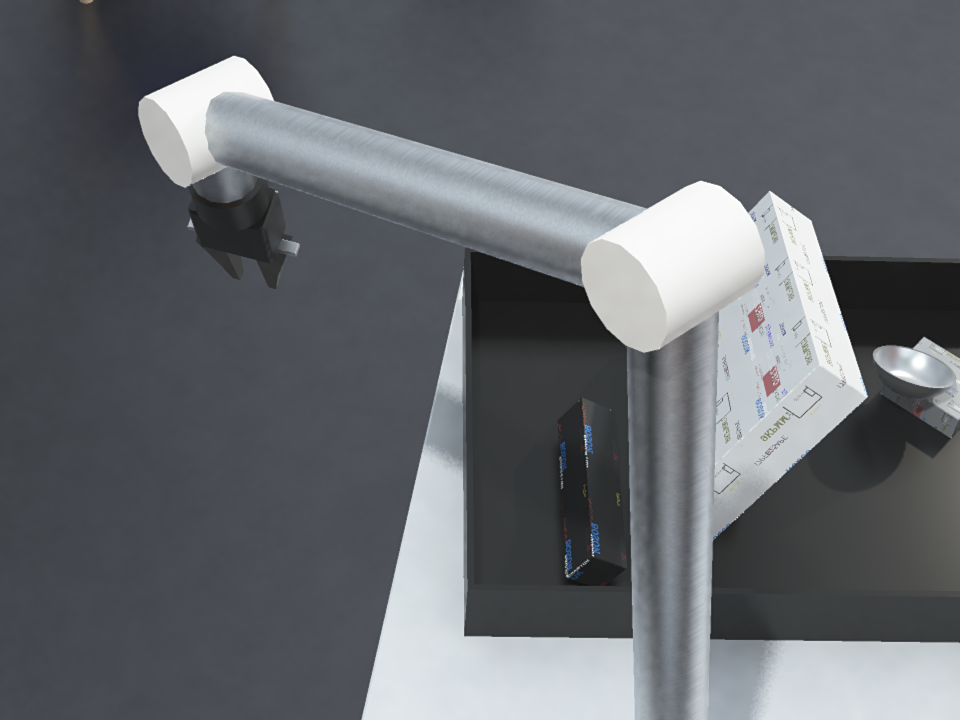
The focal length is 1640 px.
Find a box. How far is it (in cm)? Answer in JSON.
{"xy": [591, 494], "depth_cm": 147.2}
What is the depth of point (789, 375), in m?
1.337
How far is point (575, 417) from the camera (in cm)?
153.9
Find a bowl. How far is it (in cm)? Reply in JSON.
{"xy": [912, 372], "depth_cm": 160.7}
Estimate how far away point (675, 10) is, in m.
3.269
